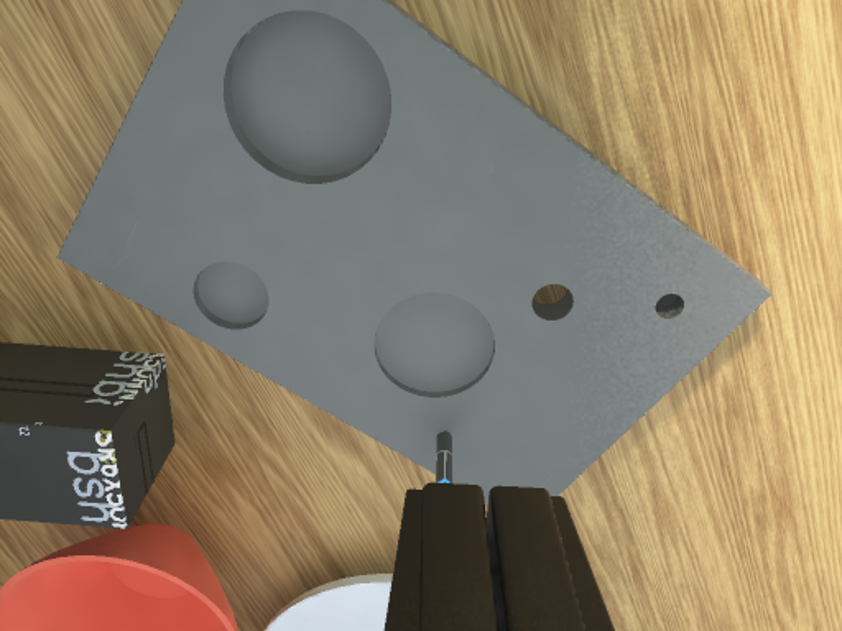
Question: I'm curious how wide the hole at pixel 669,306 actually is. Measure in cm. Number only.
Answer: 1

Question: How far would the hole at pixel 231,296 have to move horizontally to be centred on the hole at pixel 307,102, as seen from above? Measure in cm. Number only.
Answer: 8

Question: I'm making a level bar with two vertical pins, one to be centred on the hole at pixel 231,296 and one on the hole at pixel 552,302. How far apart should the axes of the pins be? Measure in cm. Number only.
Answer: 12

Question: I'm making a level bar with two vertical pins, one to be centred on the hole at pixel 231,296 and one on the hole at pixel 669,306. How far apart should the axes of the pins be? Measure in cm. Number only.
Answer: 16

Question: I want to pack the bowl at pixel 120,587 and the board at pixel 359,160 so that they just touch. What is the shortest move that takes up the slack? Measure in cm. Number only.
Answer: 8

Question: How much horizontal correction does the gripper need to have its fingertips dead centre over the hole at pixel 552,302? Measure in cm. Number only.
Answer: 5

